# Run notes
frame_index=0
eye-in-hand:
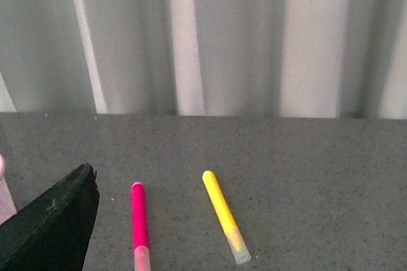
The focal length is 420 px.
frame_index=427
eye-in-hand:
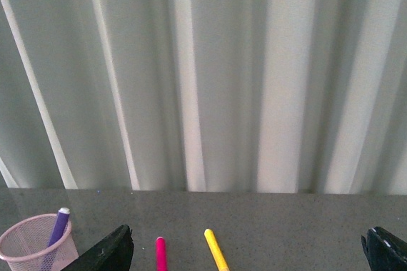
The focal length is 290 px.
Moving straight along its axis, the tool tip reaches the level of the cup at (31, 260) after 172 mm.
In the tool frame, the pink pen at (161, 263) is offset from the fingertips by 103 mm to the left, 286 mm down and 243 mm forward.
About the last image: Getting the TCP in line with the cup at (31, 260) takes 246 mm to the left and 204 mm down.
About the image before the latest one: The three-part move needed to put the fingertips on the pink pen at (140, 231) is 101 mm to the left, 285 mm down and 228 mm forward.
